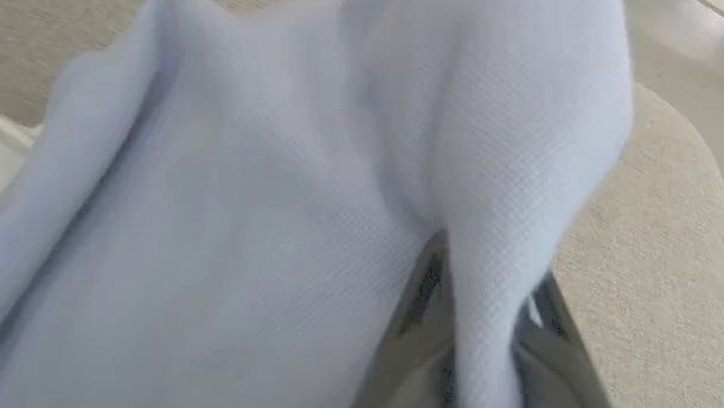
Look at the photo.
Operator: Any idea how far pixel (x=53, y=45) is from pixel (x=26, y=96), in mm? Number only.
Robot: 25
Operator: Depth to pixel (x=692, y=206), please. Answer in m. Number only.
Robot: 0.373
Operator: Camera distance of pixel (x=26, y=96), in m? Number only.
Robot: 0.232
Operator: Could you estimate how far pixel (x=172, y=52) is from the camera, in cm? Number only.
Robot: 16.7
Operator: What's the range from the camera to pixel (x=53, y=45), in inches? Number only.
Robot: 9.6
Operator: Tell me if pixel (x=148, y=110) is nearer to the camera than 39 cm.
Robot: yep
